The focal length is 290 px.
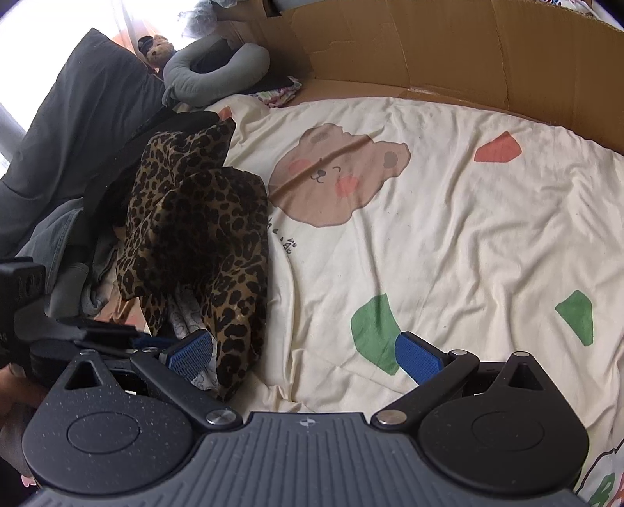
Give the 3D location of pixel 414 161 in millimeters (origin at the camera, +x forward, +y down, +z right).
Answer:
(348, -132, 140)

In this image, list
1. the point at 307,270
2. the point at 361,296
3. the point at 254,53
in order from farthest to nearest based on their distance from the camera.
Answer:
the point at 254,53 → the point at 307,270 → the point at 361,296

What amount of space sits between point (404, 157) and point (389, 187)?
0.193ft

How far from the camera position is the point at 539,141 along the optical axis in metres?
0.274

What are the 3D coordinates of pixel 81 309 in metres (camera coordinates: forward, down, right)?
(0.464, 0.102, -0.479)

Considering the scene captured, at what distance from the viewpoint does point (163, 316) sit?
0.350 meters

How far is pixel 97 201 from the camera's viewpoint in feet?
1.502

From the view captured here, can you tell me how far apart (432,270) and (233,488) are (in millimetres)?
270

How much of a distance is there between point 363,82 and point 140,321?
0.658 meters

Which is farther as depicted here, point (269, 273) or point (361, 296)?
point (269, 273)

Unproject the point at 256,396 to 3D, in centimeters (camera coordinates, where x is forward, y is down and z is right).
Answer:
(26.5, 13.5, -5.2)

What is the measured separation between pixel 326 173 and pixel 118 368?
1.221 feet

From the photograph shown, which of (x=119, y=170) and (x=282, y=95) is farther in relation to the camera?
(x=282, y=95)

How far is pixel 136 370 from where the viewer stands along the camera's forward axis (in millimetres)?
74

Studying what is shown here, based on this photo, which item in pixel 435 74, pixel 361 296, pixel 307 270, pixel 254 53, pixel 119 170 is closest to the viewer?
pixel 361 296

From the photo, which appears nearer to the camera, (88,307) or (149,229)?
(149,229)

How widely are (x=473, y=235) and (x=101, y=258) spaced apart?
0.684 meters

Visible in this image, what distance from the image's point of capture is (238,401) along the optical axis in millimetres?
268

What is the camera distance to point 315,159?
424 mm

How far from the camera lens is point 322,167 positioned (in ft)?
1.343

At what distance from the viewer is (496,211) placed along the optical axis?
266mm

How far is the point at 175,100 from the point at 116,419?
76.8 centimetres

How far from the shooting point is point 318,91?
0.600 meters
